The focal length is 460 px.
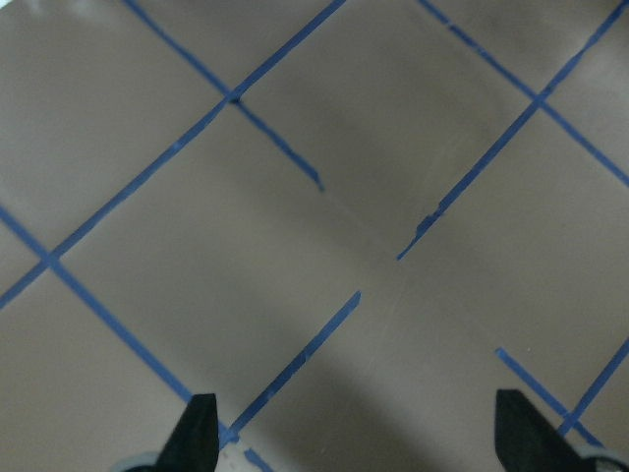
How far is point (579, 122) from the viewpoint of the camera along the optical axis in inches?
19.98

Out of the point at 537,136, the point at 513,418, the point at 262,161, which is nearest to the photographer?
the point at 513,418

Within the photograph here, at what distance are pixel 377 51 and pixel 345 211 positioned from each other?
0.184 meters

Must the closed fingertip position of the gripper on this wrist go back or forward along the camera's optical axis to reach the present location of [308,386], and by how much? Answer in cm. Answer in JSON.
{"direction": "forward", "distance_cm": 27.5}

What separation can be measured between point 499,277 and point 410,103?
0.207 meters

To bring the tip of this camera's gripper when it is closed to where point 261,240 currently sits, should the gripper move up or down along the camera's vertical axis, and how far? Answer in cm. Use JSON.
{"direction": "up", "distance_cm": 5.5}

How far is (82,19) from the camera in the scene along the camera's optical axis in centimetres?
47.4

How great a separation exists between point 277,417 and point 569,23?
543mm

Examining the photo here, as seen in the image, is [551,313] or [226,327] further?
[551,313]

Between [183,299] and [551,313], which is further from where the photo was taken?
[551,313]

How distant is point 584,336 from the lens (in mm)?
469

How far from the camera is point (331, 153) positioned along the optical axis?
1.554 feet

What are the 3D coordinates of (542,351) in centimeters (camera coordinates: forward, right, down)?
(46.2, 22.8, 11.5)

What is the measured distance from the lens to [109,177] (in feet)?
1.474

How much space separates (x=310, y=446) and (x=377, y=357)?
0.105 meters

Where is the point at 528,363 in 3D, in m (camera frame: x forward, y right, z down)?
(0.459, 0.213, 0.126)

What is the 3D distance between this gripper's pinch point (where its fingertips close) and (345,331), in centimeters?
28.8

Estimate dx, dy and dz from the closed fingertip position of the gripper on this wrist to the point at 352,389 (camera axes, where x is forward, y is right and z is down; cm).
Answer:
(27.8, 2.1, 8.9)

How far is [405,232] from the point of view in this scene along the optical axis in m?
0.468

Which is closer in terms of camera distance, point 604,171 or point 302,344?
point 302,344

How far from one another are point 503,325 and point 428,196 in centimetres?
15.2

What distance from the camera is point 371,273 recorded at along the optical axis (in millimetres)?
458

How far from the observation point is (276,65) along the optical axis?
0.485 metres

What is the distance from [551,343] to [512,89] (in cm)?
27.6

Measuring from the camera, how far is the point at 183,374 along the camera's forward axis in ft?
1.399

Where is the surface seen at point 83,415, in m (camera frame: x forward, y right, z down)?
(0.413, -0.212, 0.161)

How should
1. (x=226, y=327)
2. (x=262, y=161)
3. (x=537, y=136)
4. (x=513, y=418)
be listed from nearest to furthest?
(x=513, y=418) < (x=226, y=327) < (x=262, y=161) < (x=537, y=136)
